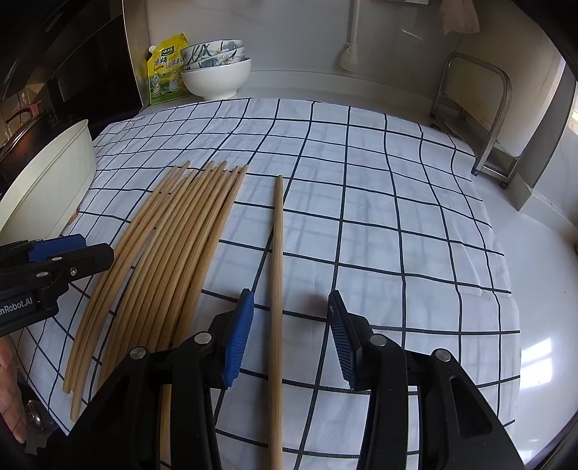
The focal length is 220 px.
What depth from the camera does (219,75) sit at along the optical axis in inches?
10.83

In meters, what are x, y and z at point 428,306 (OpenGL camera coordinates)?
(0.090, -0.038, -0.121)

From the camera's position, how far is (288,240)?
0.499 feet

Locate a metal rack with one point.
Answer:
[499, 119]

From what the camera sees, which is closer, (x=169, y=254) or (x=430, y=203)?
(x=169, y=254)

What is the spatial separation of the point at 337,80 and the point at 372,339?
45.8 centimetres

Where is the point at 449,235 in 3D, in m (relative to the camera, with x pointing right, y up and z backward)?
(0.135, 0.010, -0.152)

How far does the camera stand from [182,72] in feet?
0.904

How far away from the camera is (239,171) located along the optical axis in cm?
19.6

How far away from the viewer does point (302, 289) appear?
13.1cm

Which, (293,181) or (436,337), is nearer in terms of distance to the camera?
(436,337)

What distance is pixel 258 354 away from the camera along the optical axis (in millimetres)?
109

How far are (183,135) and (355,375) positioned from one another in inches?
12.44

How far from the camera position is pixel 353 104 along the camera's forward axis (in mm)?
331

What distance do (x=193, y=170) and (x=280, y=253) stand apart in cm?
13.2

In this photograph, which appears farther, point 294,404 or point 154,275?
point 154,275

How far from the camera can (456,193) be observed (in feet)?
0.612

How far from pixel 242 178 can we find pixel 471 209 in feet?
0.760
